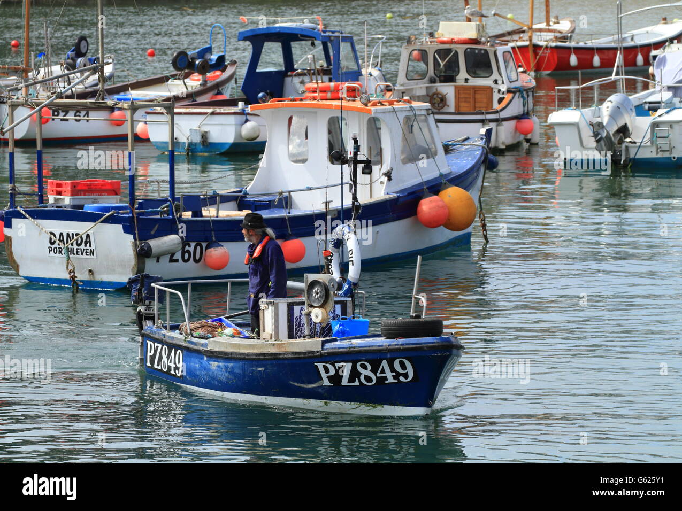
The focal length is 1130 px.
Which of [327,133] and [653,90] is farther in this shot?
[653,90]

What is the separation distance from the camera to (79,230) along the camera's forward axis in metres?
15.6

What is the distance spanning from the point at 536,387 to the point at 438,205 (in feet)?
19.9

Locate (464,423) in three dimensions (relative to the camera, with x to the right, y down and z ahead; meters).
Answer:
(1.17, 1.59, 10.72)

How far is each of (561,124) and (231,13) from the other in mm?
54492

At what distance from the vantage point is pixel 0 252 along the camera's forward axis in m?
19.1

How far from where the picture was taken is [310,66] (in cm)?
2567

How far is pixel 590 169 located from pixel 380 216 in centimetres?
1149

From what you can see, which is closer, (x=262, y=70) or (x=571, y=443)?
(x=571, y=443)

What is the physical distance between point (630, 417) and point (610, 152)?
16.8 meters

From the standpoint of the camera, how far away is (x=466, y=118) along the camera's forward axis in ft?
92.6

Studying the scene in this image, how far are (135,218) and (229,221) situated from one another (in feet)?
4.84

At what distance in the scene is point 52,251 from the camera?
52.8 feet

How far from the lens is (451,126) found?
2815 centimetres

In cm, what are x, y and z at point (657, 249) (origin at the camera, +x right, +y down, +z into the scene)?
(519, -10, 1854)

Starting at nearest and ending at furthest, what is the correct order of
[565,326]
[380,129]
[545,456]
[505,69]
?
[545,456] → [565,326] → [380,129] → [505,69]

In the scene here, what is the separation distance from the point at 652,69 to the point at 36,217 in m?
22.9

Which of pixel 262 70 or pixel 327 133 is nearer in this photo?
pixel 327 133

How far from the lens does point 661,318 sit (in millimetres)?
14421

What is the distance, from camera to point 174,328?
1249 cm

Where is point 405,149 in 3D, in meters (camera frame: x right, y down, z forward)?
(1.02, -1.68, 17.95)

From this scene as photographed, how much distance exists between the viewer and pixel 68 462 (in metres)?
9.86

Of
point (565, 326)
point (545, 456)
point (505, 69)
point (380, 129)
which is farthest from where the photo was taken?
point (505, 69)
